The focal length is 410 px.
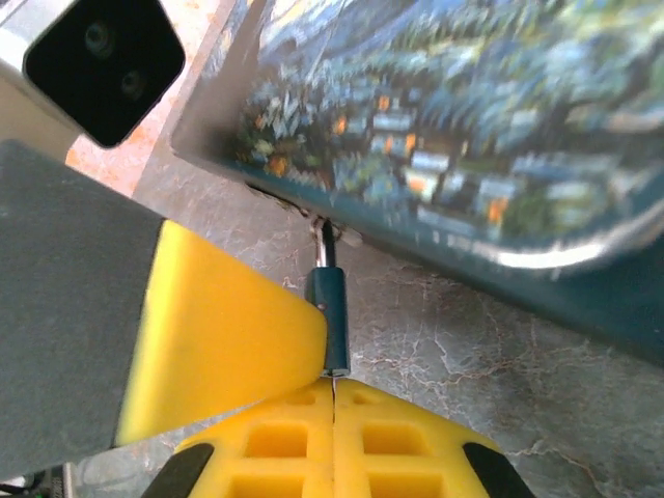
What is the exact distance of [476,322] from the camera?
12.5 cm

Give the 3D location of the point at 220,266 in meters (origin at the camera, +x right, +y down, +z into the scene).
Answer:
(-0.020, 0.004, 0.069)

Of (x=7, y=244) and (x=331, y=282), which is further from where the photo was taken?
(x=331, y=282)

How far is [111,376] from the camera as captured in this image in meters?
0.059

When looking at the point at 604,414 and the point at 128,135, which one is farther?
the point at 128,135

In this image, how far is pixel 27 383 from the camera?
5.6cm

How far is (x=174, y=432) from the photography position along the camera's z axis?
0.241 metres

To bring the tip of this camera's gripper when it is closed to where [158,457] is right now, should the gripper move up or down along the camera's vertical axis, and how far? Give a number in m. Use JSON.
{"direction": "down", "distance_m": 0.094}

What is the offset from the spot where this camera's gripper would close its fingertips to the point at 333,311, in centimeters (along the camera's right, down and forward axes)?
(-0.1, -2.0, 0.1)

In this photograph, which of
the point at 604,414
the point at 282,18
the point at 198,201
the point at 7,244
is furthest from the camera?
the point at 198,201

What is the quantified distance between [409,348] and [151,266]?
0.326ft

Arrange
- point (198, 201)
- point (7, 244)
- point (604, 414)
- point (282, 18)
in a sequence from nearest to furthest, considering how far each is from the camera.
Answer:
point (7, 244)
point (604, 414)
point (282, 18)
point (198, 201)

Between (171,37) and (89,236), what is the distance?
0.090m

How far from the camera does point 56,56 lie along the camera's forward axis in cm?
9.8

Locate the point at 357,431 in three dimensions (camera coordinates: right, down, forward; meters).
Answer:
(0.004, 0.031, 0.069)

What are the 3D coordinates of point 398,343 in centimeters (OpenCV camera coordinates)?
(2.2, 3.5, 14.4)

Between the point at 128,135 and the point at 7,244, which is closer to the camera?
the point at 7,244

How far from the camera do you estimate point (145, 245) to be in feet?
0.208

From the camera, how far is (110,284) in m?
0.060

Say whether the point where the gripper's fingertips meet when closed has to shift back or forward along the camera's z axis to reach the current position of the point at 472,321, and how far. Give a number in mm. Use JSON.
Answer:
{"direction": "forward", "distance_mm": 33}

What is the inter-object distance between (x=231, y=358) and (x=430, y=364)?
8.2 centimetres

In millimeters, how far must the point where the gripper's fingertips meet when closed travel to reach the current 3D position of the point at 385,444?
22

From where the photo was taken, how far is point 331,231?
10.6 cm

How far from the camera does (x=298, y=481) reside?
2.27 inches

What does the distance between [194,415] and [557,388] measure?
3.47 inches

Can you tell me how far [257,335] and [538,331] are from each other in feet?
0.261

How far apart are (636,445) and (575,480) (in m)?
0.016
